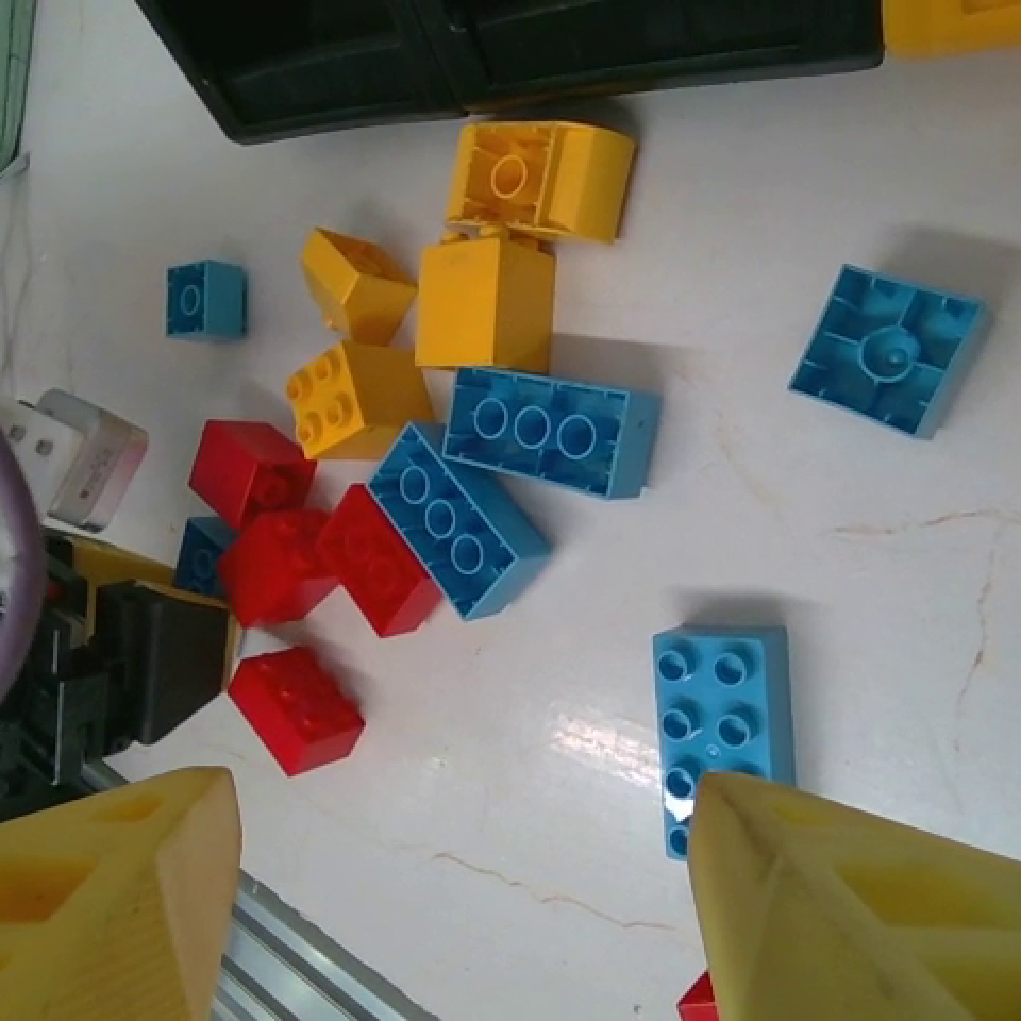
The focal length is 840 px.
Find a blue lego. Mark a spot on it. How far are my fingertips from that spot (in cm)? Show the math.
Where the fingertips would meet: at (465, 809), depth ≈ 9.4 cm
Blue lego: at (894, 345), depth ≈ 19.5 cm
Ahead = object depth − fingertip depth = 19.5 − 9.4 = 10.1 cm
Right of the fingertips ≈ 10.2 cm
Down from the fingertips ≈ -7.2 cm
Distance = √(ahead² + right² + down²) = √(10.1² + 10.2² + (-7.2)²) = 16.1 cm
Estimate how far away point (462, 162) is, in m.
0.271
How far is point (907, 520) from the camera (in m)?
0.210
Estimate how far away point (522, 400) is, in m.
0.264
